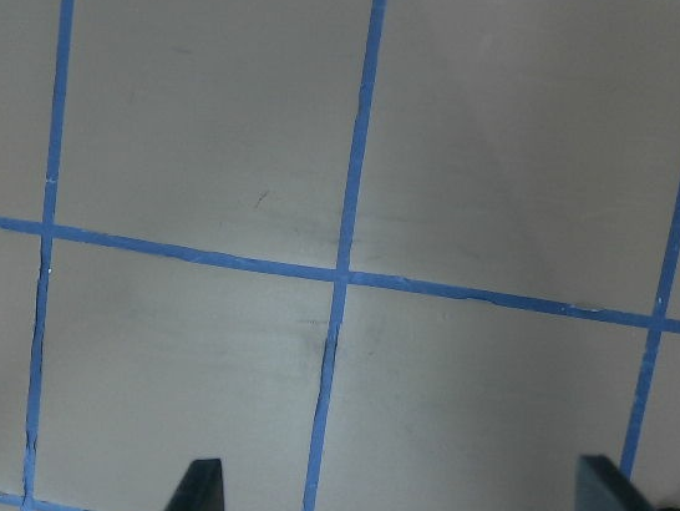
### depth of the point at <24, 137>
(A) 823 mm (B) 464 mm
B

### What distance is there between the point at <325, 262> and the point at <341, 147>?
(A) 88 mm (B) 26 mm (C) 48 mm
A

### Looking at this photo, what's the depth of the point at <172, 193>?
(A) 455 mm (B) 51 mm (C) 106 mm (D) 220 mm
A

